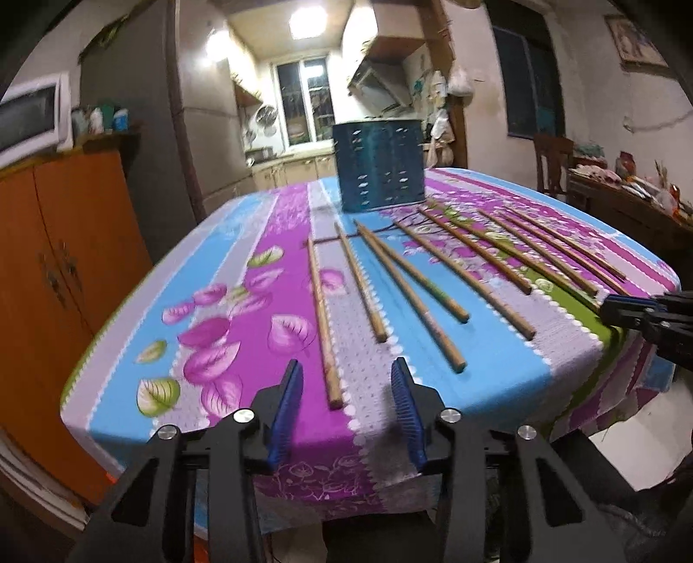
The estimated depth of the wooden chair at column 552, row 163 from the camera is 54.1 inches.
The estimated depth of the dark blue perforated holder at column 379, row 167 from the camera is 14.2 inches.
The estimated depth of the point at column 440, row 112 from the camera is 53.2 inches.
